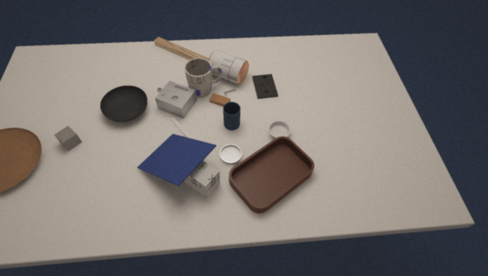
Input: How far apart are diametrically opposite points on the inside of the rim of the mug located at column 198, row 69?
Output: 3 inches.
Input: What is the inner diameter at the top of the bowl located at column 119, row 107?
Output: 5 inches.
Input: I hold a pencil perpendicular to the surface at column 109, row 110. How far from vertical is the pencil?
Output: 31°.
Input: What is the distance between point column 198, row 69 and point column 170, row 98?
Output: 5 inches.
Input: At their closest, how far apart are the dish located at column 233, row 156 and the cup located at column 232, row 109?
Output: 2 inches.
